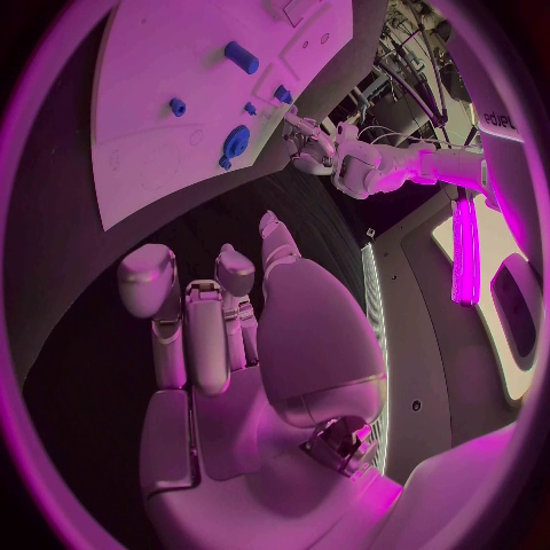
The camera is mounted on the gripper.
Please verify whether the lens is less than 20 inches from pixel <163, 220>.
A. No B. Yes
B
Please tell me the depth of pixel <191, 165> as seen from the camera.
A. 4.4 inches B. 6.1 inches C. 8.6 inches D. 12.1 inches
C
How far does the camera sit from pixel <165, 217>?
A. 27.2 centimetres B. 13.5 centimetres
A
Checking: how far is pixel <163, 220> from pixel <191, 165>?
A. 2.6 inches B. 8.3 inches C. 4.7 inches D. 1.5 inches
C
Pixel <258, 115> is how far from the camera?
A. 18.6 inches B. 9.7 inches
B
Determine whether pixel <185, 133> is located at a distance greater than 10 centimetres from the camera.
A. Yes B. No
A
